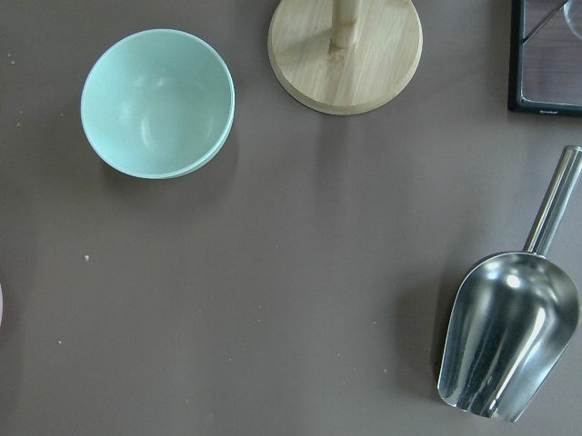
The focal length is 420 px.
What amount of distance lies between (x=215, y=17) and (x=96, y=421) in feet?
1.330

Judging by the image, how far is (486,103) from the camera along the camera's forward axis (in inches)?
15.83

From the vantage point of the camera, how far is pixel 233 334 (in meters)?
0.386

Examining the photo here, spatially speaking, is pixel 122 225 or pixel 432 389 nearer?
pixel 432 389

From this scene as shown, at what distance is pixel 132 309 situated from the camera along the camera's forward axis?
1.293 ft

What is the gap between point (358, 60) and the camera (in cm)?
40.2

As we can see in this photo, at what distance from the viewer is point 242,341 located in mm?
385

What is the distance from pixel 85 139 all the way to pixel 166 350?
22.3 centimetres

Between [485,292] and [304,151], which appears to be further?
[304,151]

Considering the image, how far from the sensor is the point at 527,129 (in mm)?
397

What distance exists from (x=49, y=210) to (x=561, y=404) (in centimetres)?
50.4

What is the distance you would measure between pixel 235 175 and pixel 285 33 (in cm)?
14.8

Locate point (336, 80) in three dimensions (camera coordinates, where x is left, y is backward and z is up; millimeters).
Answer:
(-43, -401, 130)

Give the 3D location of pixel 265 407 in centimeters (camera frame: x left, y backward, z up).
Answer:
(2.4, -37.6, -17.1)

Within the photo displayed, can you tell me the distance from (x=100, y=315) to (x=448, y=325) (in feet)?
1.033

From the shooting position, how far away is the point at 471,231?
387mm

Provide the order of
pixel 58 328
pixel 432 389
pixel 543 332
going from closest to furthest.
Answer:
pixel 543 332 < pixel 432 389 < pixel 58 328

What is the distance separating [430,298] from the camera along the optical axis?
0.381 m

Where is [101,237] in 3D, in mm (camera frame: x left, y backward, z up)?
(184, -405, -20)

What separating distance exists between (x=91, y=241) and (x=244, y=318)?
0.166m

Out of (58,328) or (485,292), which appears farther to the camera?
(58,328)

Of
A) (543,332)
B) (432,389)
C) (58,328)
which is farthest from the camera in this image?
(58,328)

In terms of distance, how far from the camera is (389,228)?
0.391m
